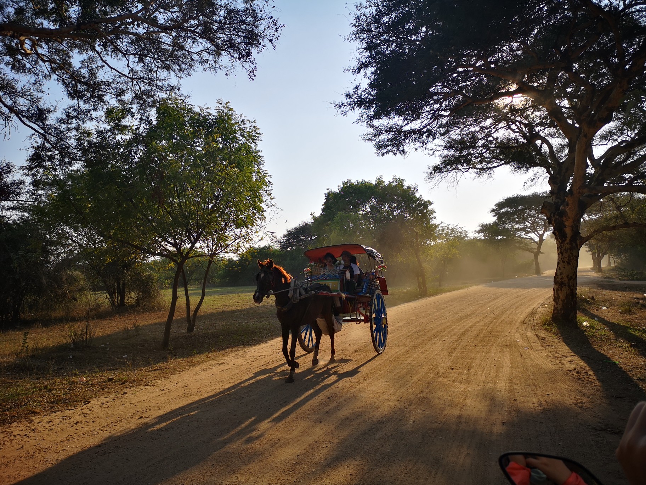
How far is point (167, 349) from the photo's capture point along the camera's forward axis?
11203 millimetres

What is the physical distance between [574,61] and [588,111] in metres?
1.29

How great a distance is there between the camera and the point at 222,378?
24.8ft

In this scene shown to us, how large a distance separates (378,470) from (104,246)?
40.4 ft

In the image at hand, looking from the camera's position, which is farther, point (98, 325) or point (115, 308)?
point (115, 308)

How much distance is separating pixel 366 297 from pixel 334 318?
100 cm

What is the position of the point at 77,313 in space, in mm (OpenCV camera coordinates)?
(-12646, 3680, 19938)

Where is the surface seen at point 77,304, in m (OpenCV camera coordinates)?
(-12.86, 3.22, 20.25)

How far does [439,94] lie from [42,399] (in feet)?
35.5

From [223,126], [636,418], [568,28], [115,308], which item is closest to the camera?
[636,418]

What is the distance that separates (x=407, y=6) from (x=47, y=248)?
708 inches

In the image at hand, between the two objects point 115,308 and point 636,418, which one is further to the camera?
point 115,308

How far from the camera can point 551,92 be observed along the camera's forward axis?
10.1 m

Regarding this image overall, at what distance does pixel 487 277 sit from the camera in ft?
196

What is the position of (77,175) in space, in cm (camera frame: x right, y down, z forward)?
(-790, -215, 1246)

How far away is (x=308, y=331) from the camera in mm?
9758

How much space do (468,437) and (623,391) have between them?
3.33 meters

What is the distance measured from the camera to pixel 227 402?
6043mm

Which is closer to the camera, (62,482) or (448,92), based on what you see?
(62,482)

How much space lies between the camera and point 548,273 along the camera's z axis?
60781 mm

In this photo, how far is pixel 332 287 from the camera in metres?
8.91

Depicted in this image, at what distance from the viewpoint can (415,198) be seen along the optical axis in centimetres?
2916

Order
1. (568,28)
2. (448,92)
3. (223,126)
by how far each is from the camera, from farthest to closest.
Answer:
(223,126), (448,92), (568,28)
